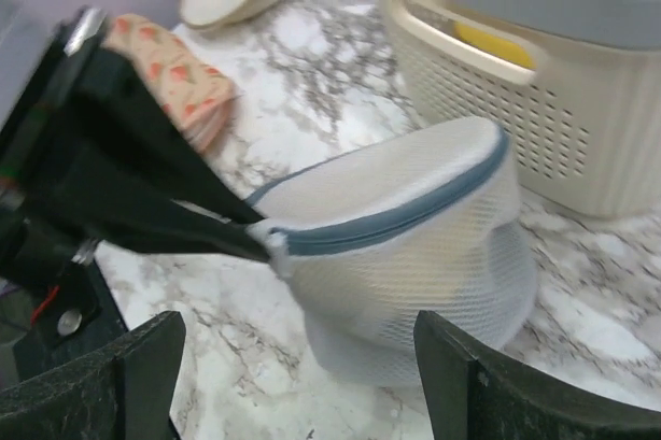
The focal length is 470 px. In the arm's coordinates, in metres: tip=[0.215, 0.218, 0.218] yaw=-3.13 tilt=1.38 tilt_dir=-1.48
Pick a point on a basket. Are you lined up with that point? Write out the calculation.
Basket: pixel (620, 118)
Spot straight below the gripper: (418, 419)
Error right in the image ≈ 0.140 m
Error up in the image ≈ 0.119 m
Image right, in the arm's axes = (cos(yaw), sin(yaw)) = (cos(-3.13), sin(-3.13)) = (-1.000, -0.012)
Image up, in the arm's axes = (-sin(yaw), cos(yaw)) = (0.012, -1.000)
Move = error right × image right + error up × image up = 0.140 × (-1.000, -0.012) + 0.119 × (0.012, -1.000) = (-0.139, -0.121) m
Target = tip + move = (0.215, 0.218) + (-0.139, -0.121) = (0.076, 0.097) m
Distance to move = √((-0.139)² + (-0.121)²) = 0.184 m
Lined up (within 0.02 m)? 0.184 ≥ 0.02, so no
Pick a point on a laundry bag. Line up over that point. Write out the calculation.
Laundry bag: pixel (392, 236)
Spot straight below the gripper: (418, 419)
Error right in the image ≈ 0.025 m (measured in the arm's xy plane; from this camera angle, the point appears left of the landing spot)
Error up in the image ≈ 0.051 m
Image right, in the arm's axes = (cos(yaw), sin(yaw)) = (cos(-3.13), sin(-3.13)) = (-1.000, -0.012)
Image up, in the arm's axes = (-sin(yaw), cos(yaw)) = (0.012, -1.000)
Move = error right × image right + error up × image up = 0.025 × (-1.000, -0.012) + 0.051 × (0.012, -1.000) = (-0.024, -0.051) m
Target = tip + move = (0.215, 0.218) + (-0.024, -0.051) = (0.191, 0.167) m
Distance to move = √((-0.024)² + (-0.051)²) = 0.056 m
Lined up to begin with (within 0.02 m)? 0.056 ≥ 0.02, so no
